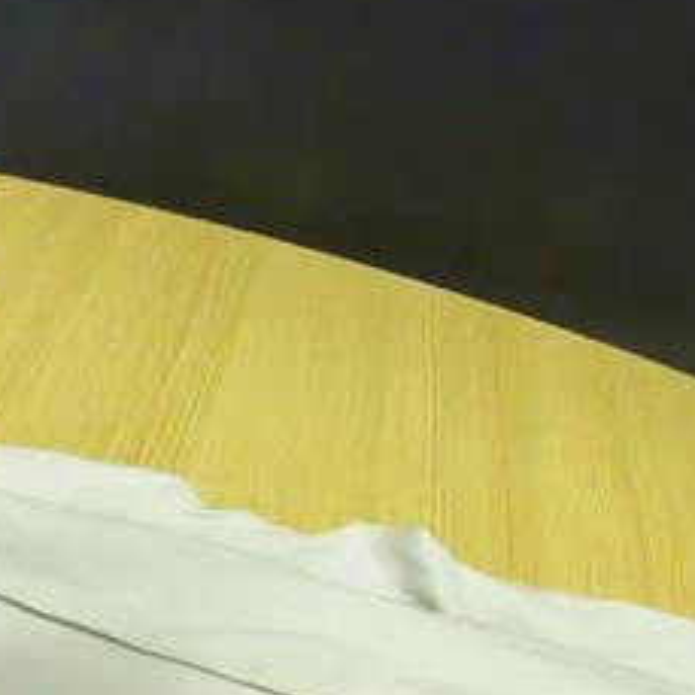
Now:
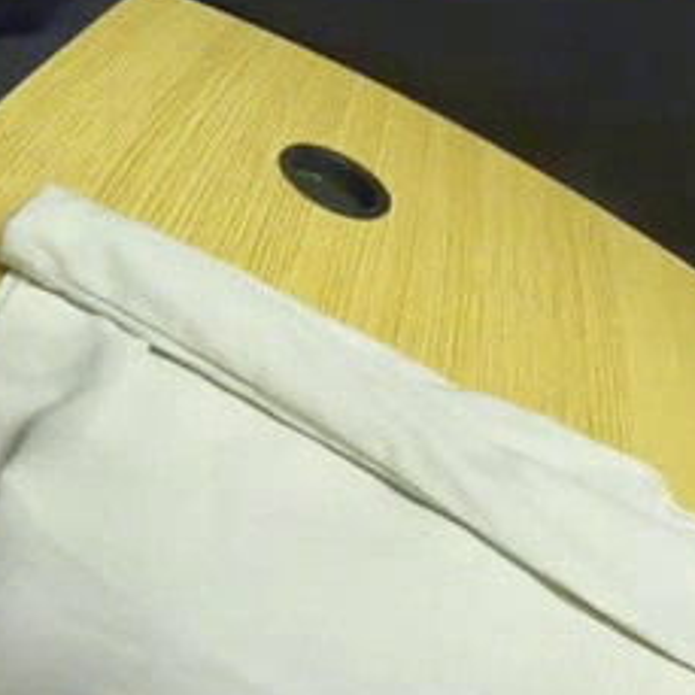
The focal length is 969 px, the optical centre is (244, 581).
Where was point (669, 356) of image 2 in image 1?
[288, 365]
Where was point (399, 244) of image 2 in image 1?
out of view
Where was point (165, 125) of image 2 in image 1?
out of view
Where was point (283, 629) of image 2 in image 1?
out of view
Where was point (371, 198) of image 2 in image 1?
out of view
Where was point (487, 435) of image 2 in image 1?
out of view
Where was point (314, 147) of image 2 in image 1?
out of view
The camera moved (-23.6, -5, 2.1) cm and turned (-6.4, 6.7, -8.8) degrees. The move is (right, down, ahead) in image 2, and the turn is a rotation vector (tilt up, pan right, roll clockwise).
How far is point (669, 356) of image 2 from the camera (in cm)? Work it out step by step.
In image 1: (288, 365)
Lens distortion: too large to triangulate
Depth ≈ 46.8 cm
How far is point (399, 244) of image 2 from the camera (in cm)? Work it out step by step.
In image 1: out of view, so can't triangulate
Depth ≈ 41.0 cm
